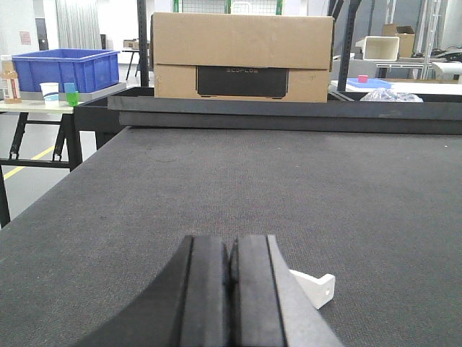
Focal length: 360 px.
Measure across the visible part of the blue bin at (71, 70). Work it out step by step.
Actual span ≈ 43.7 cm
Edge pixels: (16, 70), (118, 70)
Span in pixels = 118 - 16 = 102 px
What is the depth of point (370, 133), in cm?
95.2
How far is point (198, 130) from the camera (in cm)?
94.0
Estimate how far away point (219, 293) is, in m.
0.082
